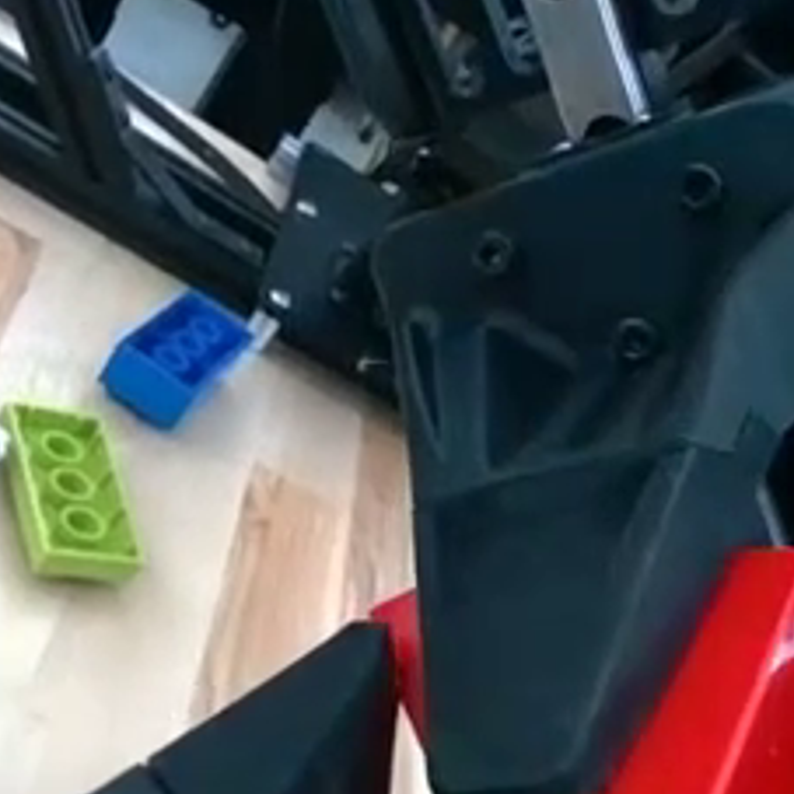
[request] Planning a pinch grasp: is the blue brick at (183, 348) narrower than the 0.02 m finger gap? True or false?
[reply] False
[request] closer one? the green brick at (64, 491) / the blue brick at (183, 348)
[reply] The green brick, I think.
